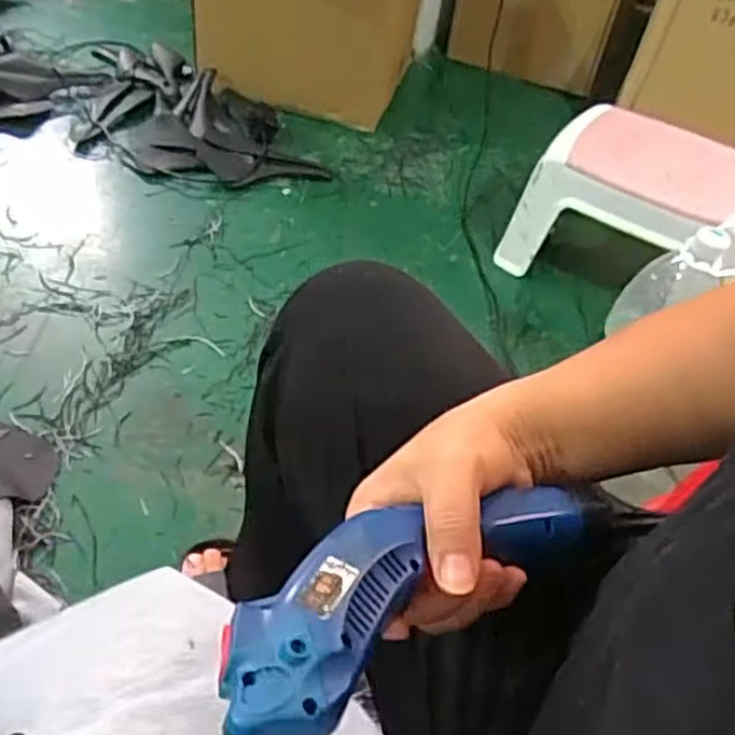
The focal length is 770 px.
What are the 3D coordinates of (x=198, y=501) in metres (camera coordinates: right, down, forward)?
(-0.195, 0.154, 0.871)

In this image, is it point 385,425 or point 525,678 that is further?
point 385,425

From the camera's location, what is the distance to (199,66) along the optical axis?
4.426 feet

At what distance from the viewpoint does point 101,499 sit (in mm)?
853

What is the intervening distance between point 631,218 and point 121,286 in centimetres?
71.1

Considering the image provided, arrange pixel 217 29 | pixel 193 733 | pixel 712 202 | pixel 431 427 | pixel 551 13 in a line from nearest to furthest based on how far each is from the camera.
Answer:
1. pixel 193 733
2. pixel 431 427
3. pixel 712 202
4. pixel 217 29
5. pixel 551 13

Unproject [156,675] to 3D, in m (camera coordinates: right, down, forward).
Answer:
(-0.086, 0.125, 0.307)

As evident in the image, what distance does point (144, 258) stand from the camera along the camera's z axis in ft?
3.63

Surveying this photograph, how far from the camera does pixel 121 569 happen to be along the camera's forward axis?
0.81m

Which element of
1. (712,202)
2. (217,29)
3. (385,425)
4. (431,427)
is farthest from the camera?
(217,29)

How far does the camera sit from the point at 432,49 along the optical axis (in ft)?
5.18

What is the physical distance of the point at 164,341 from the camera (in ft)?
3.34

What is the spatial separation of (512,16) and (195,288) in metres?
0.84

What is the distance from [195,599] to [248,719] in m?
0.16

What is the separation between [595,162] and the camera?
42.57 inches

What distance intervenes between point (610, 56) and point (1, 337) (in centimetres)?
120.9

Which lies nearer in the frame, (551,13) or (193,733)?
(193,733)

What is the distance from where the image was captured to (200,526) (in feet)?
2.80

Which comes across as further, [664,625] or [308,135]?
[308,135]

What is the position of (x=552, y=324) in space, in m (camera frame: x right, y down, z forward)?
(0.263, -0.062, 1.134)

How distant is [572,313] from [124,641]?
937mm

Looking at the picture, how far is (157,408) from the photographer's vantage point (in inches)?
37.33

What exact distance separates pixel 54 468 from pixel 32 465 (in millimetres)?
24
